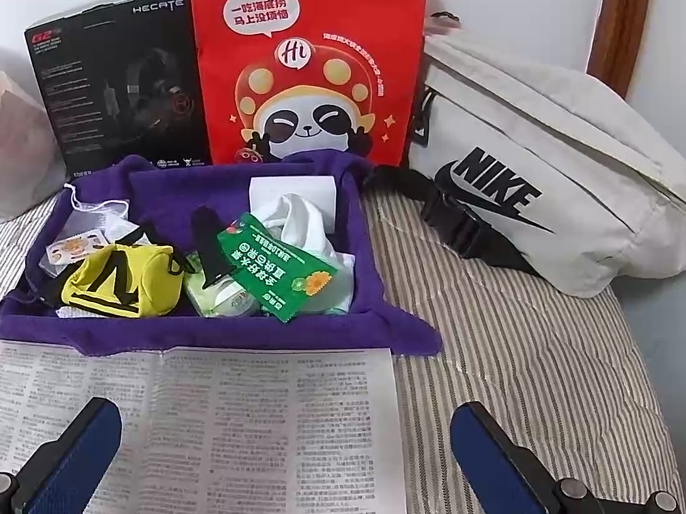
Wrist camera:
If the green packet at (279, 273) started tipping sideways toward the striped bedcover at (552, 364), which side of the green packet at (279, 273), right or left as the camera sees it, would need a brace?
Answer: right
A vertical partition drawn in the image halfway between the striped bedcover at (552, 364) and the green packet at (279, 273) splits the picture in two. Which part holds the green packet at (279, 273): left or right?
Answer: left
Which border of the image, right or left, is farther from the purple cloth tray at (164, 197)?
Answer: right
